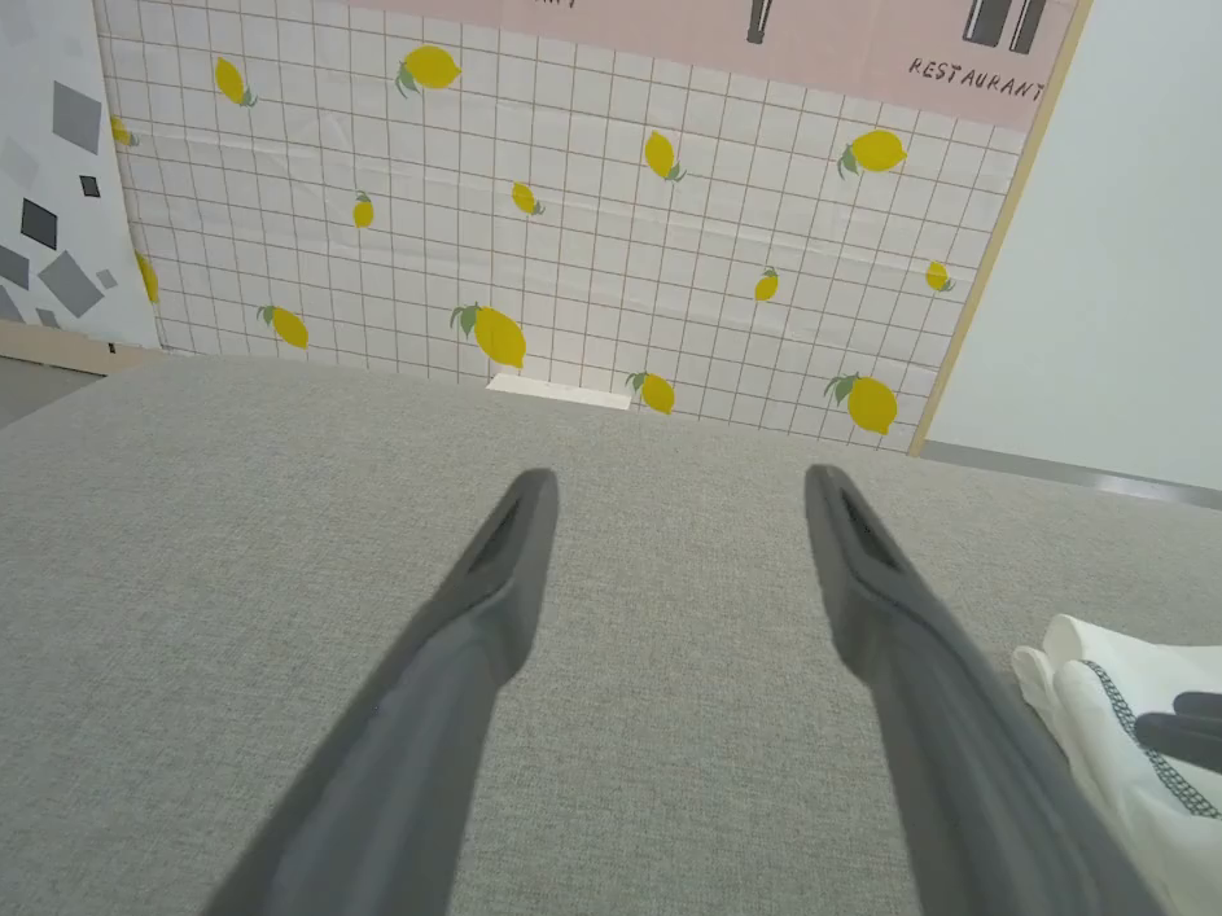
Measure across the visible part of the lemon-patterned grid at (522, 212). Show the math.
Physical size ≈ 125.1 cm
Edge pixels: (120, 158), (973, 274)
Size in pixels = √((973 - 120)² + (274 - 158)²) = 861 px
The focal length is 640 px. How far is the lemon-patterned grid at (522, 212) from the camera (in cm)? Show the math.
Depth = focal length · physical size / size in pixels = 640 · 125.1 / 861 = 93.0 cm
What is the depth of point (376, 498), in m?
0.35
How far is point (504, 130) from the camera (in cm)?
85.7
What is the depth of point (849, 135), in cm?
83.0
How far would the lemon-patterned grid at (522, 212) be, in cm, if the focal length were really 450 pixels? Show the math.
Depth = focal length · physical size / size in pixels = 450 · 125.1 / 861 = 65.4 cm
